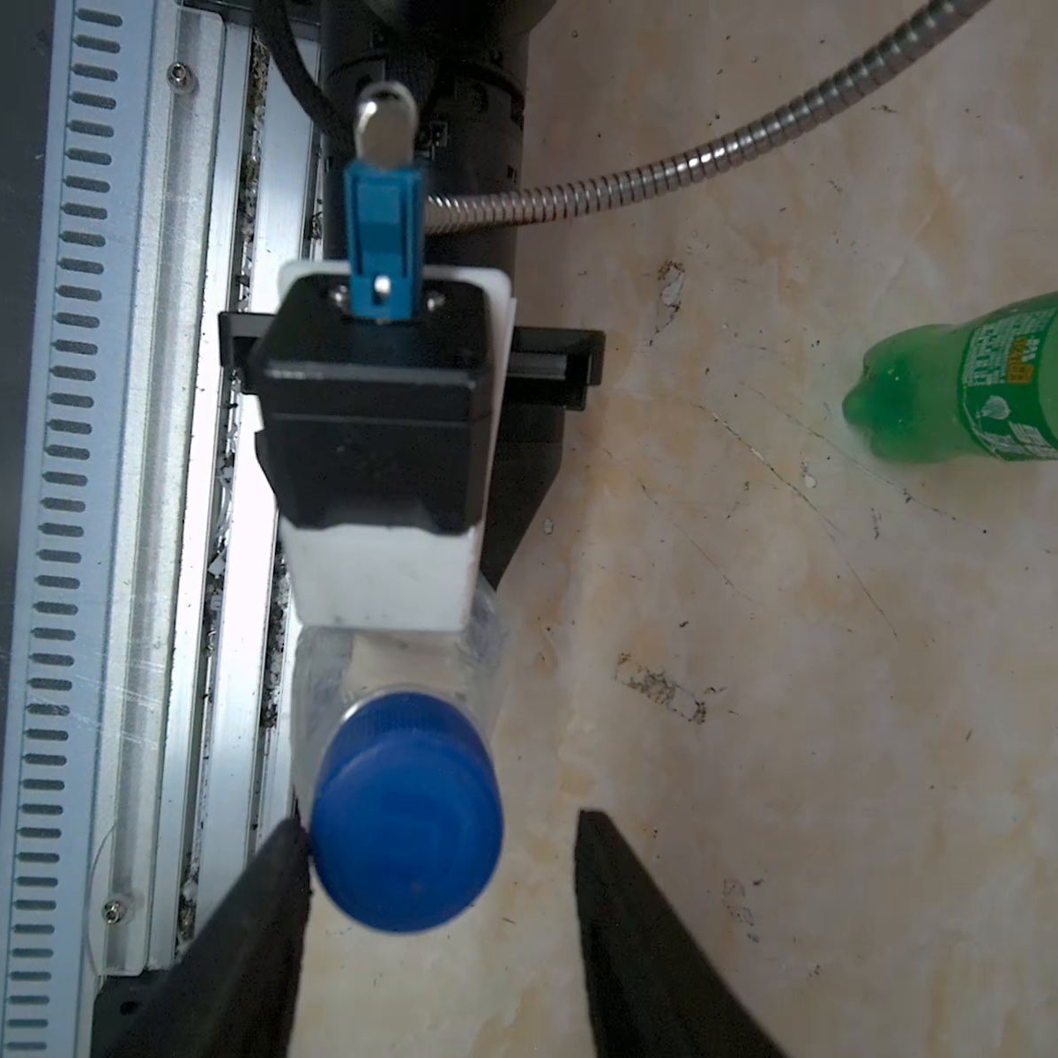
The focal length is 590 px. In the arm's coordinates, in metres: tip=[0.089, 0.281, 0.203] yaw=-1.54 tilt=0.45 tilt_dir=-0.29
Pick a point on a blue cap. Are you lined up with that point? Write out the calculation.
Blue cap: at (406, 823)
Going straight down, the gripper lands at: (448, 858)
Gap right in the image ~ -0.008 m
Gap up in the image ~ 0.007 m
Image right, in the arm's axes = (cos(yaw), sin(yaw)) = (cos(-1.54), sin(-1.54)) = (0.031, -1.000)
Image up, in the arm's axes = (-sin(yaw), cos(yaw)) = (1.000, 0.031)
Move = gap right * image right + gap up * image up = -0.008 * (0.031, -1.000) + 0.007 * (1.000, 0.031) = (0.007, 0.008) m
Target = tip + move = (0.089, 0.281) + (0.007, 0.008) = (0.096, 0.289) m
Length of the move = sqrt(0.007**2 + 0.008**2) = 0.011 m
Lined up (within 0.02 m)? 0.011 < 0.02, so yes
